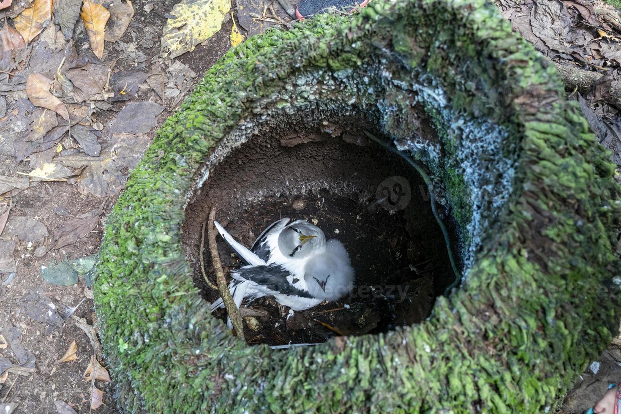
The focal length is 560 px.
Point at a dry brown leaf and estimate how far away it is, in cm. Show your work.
Location: (51, 172)
Edges: (17, 173), (81, 171)
Apparent span = √((81 - 17)² + (173 - 171)²) = 64 px
Real span ≈ 17.0 cm
Distance from the camera = focal length × real span / apparent span = 560 × 17.0 / 64 = 148.8 cm
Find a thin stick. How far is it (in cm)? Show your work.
Location: (222, 281)
Edges: (211, 208), (238, 337)
Apparent span = √((238 - 211)² + (337 - 208)²) = 132 px
Real span ≈ 25.6 cm
Distance from the camera = focal length × real span / apparent span = 560 × 25.6 / 132 = 108.6 cm
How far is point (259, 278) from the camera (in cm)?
121.7
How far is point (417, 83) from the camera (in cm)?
98.9
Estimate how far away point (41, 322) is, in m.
1.37
